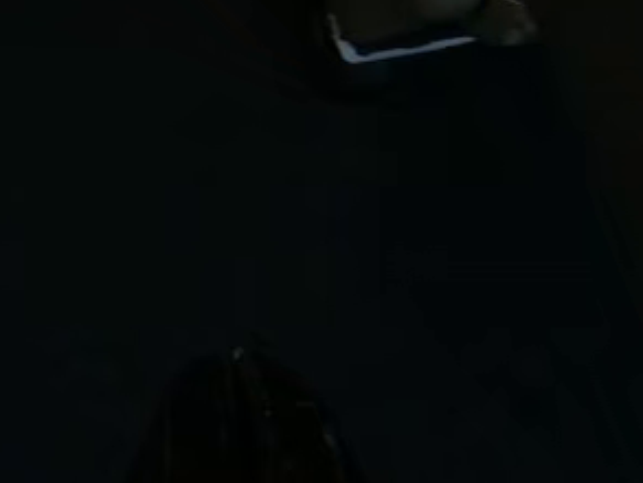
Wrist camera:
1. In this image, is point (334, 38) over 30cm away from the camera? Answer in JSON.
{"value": true}
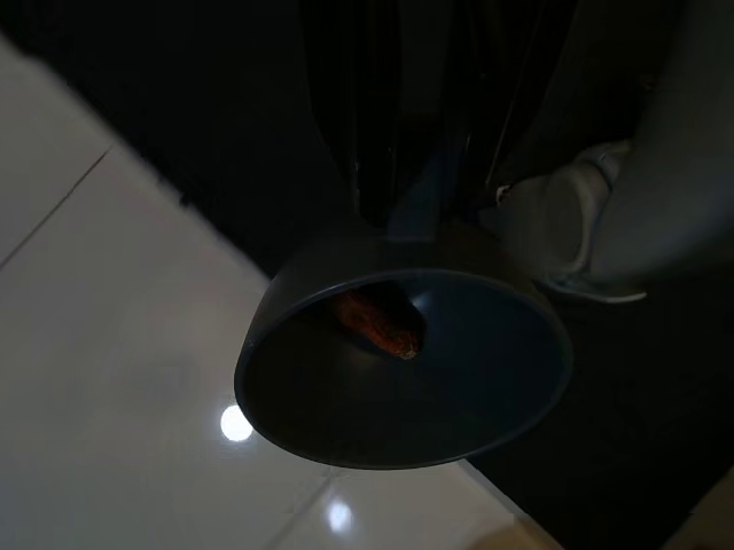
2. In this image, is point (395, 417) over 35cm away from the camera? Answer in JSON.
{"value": false}
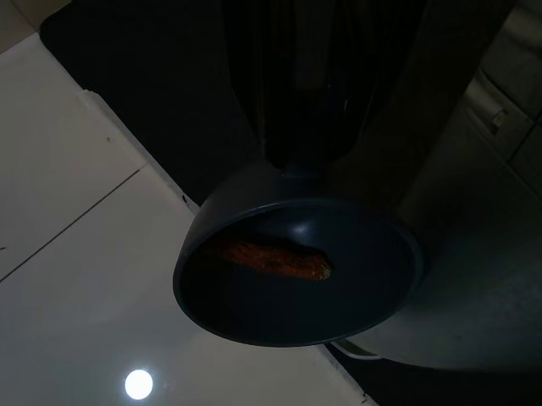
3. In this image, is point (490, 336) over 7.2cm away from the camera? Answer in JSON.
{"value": true}
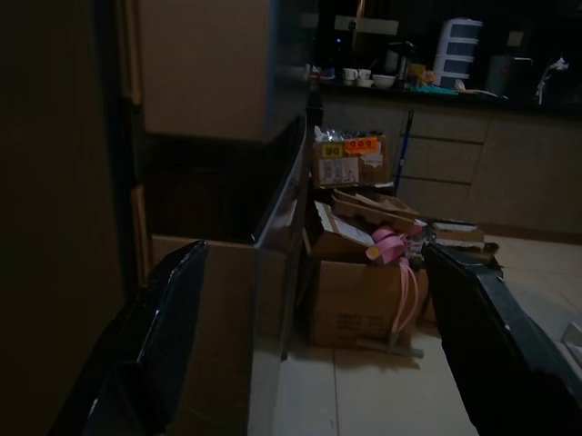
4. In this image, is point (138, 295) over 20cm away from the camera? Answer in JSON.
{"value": false}
